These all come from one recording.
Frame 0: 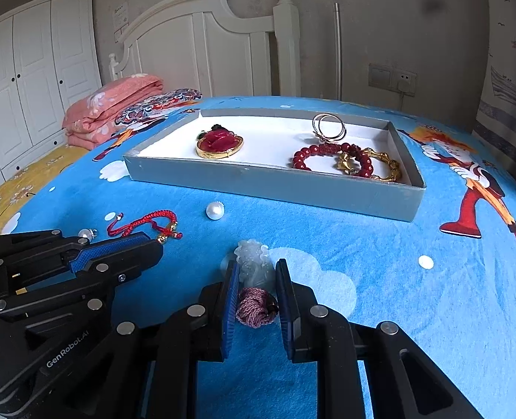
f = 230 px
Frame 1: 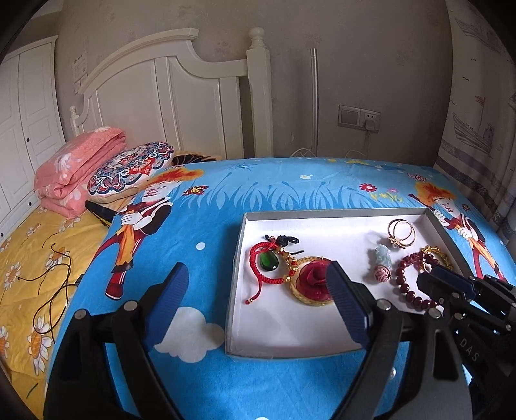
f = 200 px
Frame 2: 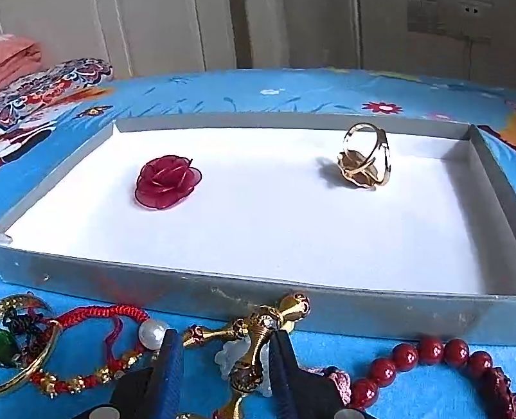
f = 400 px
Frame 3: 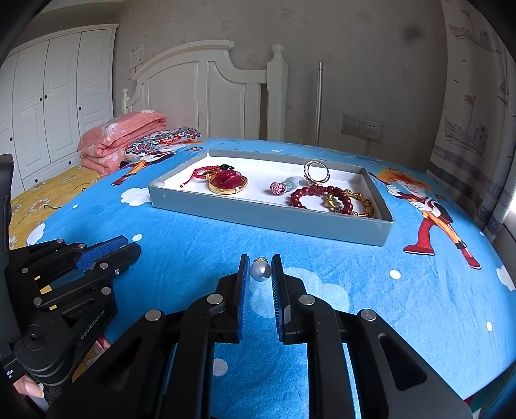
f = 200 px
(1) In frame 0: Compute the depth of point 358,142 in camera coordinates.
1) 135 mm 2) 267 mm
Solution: 2
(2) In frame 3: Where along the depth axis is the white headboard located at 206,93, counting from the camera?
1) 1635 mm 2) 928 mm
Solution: 2
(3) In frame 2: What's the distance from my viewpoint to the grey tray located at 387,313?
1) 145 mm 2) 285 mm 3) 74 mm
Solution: 1
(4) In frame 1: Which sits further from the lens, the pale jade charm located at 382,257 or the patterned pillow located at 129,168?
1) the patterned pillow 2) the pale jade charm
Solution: 1
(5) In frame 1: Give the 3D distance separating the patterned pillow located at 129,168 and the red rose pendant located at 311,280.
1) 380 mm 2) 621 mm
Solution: 2
